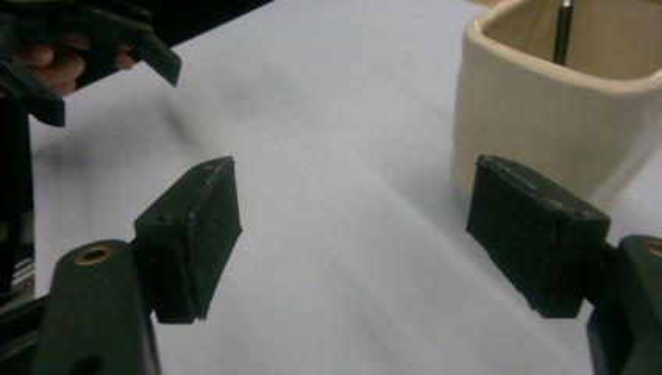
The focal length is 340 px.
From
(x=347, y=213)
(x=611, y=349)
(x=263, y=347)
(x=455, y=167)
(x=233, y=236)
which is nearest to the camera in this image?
(x=611, y=349)

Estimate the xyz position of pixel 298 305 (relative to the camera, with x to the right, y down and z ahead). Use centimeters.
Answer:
(-1.8, 6.9, 19.9)

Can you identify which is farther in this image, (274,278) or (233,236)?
(274,278)

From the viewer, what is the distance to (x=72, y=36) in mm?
254

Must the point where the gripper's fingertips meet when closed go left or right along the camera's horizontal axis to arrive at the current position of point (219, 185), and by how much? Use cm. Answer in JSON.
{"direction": "left", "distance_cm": 3.8}

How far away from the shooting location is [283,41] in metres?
0.413

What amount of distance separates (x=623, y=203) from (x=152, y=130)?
0.391 metres

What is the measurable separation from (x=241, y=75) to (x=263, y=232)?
0.709ft

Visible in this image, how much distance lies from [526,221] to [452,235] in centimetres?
13.4

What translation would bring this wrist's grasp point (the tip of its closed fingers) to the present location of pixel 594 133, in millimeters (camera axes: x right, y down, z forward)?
(92, -27, 16)

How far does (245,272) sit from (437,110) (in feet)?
0.652

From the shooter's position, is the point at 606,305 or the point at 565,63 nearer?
the point at 606,305

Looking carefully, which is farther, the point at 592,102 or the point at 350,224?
the point at 350,224

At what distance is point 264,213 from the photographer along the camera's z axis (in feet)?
0.819

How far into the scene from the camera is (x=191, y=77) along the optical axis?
0.395 meters

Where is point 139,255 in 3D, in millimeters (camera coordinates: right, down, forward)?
(-40, 14, 71)

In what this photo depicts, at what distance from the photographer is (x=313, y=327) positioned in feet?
0.619

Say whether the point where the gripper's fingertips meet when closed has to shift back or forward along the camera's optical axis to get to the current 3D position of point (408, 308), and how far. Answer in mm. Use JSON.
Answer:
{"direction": "forward", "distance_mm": 73}

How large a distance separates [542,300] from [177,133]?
13.21 inches

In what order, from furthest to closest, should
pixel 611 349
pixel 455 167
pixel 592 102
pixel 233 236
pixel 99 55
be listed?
pixel 99 55, pixel 455 167, pixel 592 102, pixel 233 236, pixel 611 349

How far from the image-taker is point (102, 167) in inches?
12.75

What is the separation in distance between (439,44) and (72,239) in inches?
14.92

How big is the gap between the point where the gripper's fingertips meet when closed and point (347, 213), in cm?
12.3

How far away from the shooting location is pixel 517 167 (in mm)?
91

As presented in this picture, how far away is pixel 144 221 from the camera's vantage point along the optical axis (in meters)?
0.069

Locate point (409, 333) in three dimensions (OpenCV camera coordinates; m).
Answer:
(0.041, 0.076, 0.177)

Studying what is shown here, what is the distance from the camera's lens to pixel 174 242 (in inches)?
2.70
